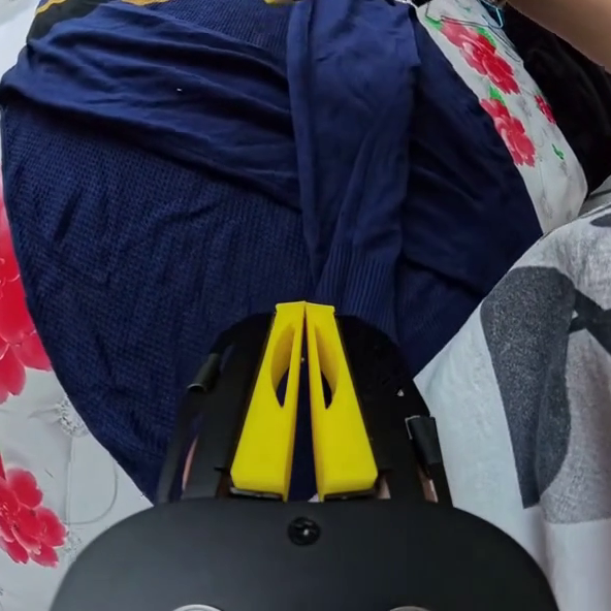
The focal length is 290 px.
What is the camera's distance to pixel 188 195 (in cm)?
19.8

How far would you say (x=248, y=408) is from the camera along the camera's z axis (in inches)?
3.03

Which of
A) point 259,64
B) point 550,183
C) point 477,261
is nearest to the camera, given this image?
point 259,64

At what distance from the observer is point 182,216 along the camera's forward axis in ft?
0.645

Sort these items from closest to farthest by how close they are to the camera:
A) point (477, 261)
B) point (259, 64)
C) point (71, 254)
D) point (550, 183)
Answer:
point (71, 254), point (259, 64), point (477, 261), point (550, 183)

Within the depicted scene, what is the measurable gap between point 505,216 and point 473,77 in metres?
0.284

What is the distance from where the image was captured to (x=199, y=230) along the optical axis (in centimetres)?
20.0

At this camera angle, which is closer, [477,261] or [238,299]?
[238,299]

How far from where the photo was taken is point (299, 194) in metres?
0.222

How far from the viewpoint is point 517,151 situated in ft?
1.147

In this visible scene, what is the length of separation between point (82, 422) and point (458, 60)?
26.76 inches

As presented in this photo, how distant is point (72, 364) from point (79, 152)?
0.167 m

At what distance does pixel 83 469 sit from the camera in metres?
0.164

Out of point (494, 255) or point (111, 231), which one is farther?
point (494, 255)

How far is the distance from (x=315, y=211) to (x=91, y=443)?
0.825 ft

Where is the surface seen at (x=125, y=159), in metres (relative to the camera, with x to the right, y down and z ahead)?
(-0.141, -0.113, 0.185)

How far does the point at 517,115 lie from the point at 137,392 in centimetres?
67.7

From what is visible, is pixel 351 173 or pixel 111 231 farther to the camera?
pixel 351 173

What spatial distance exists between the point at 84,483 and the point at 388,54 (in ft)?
1.774

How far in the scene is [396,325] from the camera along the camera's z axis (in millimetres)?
235

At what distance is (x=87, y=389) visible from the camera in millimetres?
168

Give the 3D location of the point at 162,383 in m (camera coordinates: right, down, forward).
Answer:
(-0.100, 0.054, 0.185)

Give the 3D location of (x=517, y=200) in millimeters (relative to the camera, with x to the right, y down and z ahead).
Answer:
(274, -136, 301)
